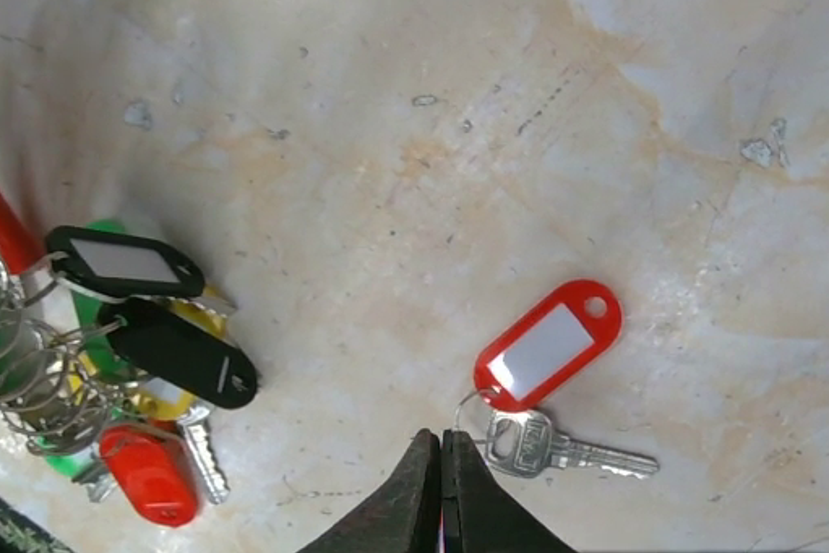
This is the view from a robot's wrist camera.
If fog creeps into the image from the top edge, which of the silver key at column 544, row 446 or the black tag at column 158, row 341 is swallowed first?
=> The black tag.
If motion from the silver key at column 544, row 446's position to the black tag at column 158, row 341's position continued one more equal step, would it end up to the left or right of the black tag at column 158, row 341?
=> Left.
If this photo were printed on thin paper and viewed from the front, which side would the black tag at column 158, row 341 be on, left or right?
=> Left.
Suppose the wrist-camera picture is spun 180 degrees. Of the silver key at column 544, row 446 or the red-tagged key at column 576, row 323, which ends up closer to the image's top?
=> The silver key.
